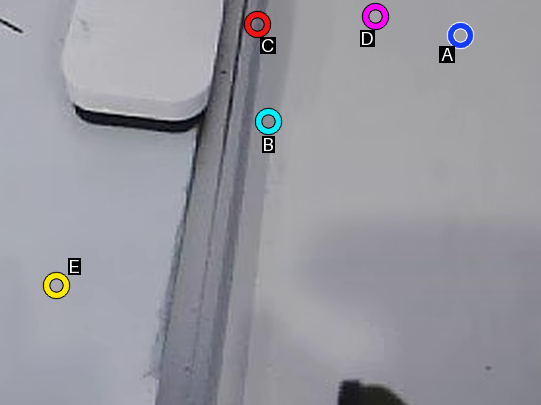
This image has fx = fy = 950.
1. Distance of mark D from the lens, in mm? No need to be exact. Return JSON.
{"answer_mm": 461}
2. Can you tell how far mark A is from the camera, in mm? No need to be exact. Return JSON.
{"answer_mm": 458}
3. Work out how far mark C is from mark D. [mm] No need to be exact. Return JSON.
{"answer_mm": 56}
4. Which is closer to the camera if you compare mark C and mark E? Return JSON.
{"answer": "mark E"}
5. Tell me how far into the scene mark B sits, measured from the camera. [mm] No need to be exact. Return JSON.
{"answer_mm": 415}
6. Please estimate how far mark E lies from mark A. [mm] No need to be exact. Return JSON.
{"answer_mm": 227}
